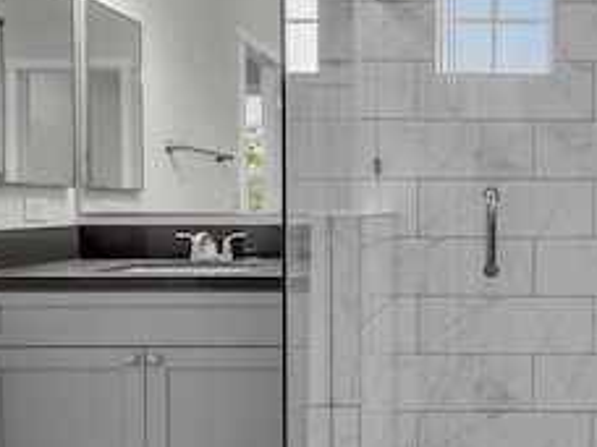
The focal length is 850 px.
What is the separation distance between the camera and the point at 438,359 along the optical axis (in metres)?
2.36

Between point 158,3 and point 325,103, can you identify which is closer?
point 325,103

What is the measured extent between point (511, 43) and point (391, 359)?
36.0 inches

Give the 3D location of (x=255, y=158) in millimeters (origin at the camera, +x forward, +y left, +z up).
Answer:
(3043, 130, 225)

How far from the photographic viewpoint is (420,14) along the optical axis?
2.21 metres

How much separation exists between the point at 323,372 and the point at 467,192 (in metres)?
0.58

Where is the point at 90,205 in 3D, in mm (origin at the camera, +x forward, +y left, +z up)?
(3240, 699, 64)

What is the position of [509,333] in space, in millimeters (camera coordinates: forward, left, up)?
(2240, -569, -298)

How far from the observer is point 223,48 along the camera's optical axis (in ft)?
10.0

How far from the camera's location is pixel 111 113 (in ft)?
10.5

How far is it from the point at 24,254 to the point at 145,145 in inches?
21.8

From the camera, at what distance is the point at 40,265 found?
299 centimetres

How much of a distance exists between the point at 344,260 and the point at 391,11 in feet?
2.24

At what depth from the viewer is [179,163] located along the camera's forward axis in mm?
3165

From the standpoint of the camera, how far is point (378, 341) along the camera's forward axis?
7.50ft

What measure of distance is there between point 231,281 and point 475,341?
28.7 inches

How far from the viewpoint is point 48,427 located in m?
2.67

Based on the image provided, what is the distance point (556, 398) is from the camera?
7.51 ft

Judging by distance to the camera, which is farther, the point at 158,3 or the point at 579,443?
the point at 158,3

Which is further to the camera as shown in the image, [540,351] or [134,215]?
[134,215]

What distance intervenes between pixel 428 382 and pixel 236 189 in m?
1.08
